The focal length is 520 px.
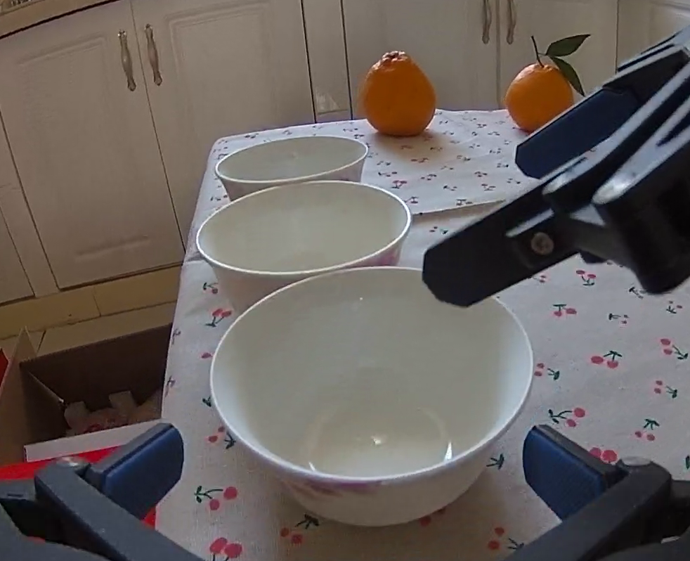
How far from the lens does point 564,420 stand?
20.8 cm

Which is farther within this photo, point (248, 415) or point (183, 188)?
point (183, 188)

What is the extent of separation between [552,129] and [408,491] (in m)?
0.15

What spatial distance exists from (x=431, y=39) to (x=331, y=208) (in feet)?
3.31

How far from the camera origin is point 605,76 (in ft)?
4.10

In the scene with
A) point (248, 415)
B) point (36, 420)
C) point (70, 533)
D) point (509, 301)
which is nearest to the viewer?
point (70, 533)

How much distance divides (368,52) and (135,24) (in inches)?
21.12

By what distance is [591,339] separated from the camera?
0.826ft

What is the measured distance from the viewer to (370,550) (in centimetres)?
16.5

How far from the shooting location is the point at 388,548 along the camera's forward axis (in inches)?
6.49

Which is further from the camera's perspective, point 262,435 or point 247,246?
point 247,246

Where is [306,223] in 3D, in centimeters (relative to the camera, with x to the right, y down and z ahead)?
(-2.3, -3.4, 31.3)

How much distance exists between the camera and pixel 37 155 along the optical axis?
1.09m

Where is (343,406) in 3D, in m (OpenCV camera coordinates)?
(-0.001, 0.052, 0.214)

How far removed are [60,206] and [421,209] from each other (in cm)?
109.2

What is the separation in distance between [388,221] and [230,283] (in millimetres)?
98

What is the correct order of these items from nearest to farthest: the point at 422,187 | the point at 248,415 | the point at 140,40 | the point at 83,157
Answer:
the point at 248,415 → the point at 422,187 → the point at 140,40 → the point at 83,157

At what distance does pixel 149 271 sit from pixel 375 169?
3.227 ft

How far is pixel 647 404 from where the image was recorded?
0.676 ft

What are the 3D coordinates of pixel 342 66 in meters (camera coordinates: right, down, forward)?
(-0.007, -0.495, 1.142)

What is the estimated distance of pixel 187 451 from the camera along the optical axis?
0.21m

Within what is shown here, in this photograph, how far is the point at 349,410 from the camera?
0.21 m

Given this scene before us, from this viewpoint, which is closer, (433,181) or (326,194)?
(326,194)
